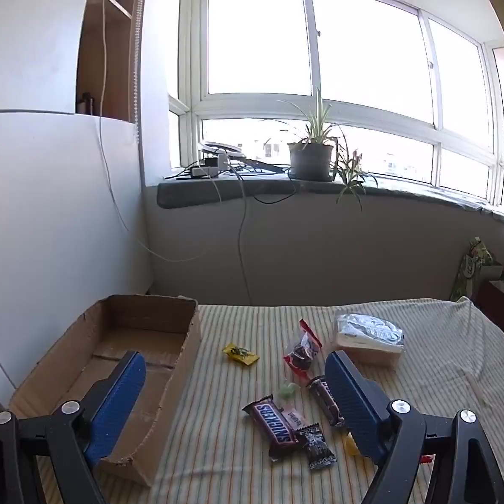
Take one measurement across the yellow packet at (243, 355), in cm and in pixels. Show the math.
Actual span: about 4.7 cm
Opposite edges: (224, 347), (255, 361)
Span in pixels = sqrt((255 - 224)^2 + (361 - 347)^2) = 34 px
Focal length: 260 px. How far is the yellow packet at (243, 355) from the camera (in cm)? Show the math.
Distance from the camera = focal length * actual span / span in pixels = 260 * 4.7 / 34 = 35.9 cm
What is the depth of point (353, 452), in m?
0.21
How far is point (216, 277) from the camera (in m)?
0.83
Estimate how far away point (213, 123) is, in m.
1.30
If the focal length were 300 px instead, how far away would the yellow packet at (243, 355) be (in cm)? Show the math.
Distance from the camera = focal length * actual span / span in pixels = 300 * 4.7 / 34 = 41.5 cm
